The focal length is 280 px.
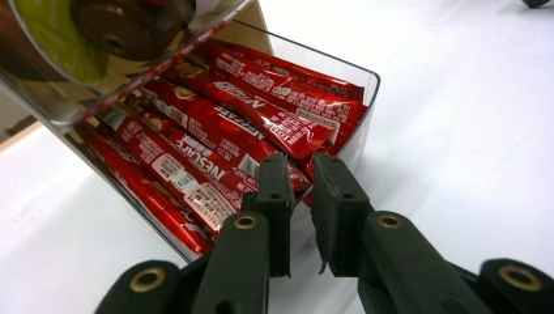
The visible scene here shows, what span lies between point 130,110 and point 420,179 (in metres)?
0.180

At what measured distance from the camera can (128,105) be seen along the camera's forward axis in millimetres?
172

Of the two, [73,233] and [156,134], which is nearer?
[156,134]

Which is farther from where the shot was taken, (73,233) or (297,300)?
(73,233)

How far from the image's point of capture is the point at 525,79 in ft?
0.657

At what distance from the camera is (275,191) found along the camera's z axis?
3.12 inches

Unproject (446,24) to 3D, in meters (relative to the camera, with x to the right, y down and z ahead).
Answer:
(0.162, -0.128, 0.270)

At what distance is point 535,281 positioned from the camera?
53 millimetres

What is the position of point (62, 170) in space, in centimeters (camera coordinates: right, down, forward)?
(-22.1, 1.4, 28.9)

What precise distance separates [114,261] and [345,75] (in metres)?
0.193

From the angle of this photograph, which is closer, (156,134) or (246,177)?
(246,177)

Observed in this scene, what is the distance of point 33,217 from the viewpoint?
251 mm

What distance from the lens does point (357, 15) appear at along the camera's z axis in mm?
331

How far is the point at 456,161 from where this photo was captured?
6.81 inches

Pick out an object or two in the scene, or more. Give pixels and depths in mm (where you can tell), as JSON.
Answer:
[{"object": "red sachets", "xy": [261, 118], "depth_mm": 131}, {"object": "clear drawer", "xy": [366, 88]}]

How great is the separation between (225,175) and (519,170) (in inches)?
6.42

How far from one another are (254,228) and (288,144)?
5.6cm

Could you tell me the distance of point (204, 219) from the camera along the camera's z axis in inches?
3.79
